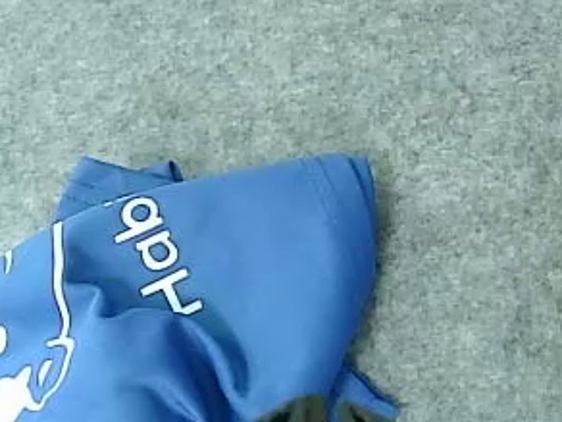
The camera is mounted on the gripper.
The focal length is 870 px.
### The spot at pixel (72, 338) and the spot at pixel (407, 31): which of them is farther from the lens? Return JSON.
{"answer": "spot at pixel (407, 31)"}

### The spot at pixel (47, 218) and the blue shirt at pixel (131, 349): which of them is farther from the lens? Return JSON.
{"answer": "spot at pixel (47, 218)"}

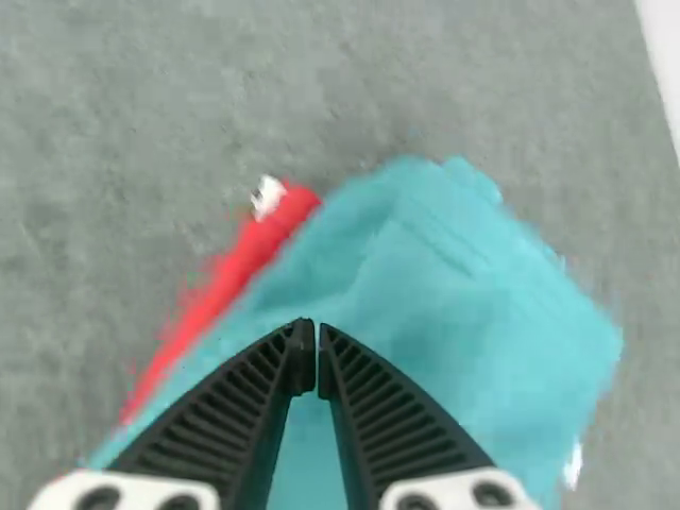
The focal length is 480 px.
### The spot at pixel (325, 334) and the spot at pixel (160, 121): which of them is farther from the lens? Return JSON.
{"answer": "spot at pixel (160, 121)"}

### The spot at pixel (606, 241) and the spot at pixel (337, 367): which of them is farther from the lens? Return JSON.
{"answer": "spot at pixel (606, 241)"}

